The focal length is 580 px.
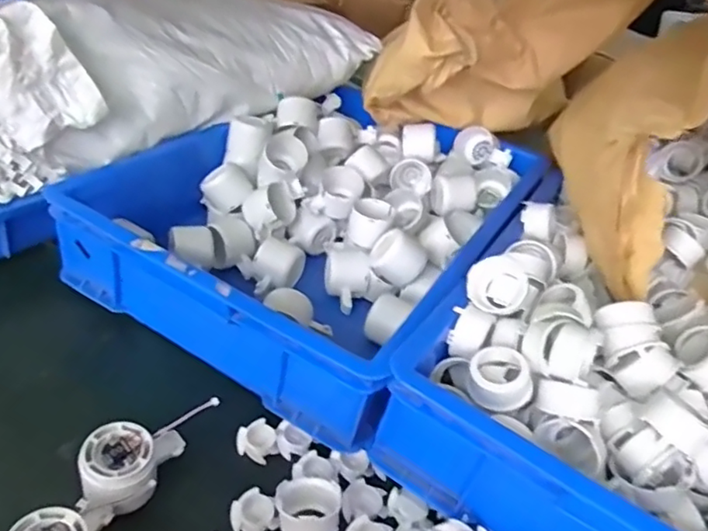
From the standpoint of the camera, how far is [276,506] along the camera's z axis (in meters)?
0.481

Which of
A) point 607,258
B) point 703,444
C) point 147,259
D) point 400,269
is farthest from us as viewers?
point 400,269

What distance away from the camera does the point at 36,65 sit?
0.610m

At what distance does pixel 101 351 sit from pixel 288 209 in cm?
28.1

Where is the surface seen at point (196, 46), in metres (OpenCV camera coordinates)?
(-0.212, -0.293, 0.765)

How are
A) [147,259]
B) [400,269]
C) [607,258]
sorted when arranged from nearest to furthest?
[147,259] < [607,258] < [400,269]

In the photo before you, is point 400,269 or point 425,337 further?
point 400,269

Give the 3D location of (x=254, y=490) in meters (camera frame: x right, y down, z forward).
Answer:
(-0.086, 0.193, 0.493)

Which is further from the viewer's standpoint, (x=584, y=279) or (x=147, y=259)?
(x=584, y=279)

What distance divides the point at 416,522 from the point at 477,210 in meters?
0.459

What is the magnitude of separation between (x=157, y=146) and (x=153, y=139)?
0.020 m

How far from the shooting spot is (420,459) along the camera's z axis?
50.6 cm

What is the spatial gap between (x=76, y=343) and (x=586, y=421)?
1.611 feet

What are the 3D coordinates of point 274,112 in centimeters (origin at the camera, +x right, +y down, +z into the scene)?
(-11.8, -22.4, 84.7)

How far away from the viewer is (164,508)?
46.9 centimetres

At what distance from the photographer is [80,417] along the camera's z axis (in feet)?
1.724

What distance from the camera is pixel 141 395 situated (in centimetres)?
56.7

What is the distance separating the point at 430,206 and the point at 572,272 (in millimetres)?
227

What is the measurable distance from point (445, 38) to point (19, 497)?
67.8 cm

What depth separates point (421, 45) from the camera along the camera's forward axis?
0.739 meters

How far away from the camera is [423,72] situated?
765 mm

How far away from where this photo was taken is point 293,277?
2.336ft

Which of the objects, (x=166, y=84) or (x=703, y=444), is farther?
(x=166, y=84)
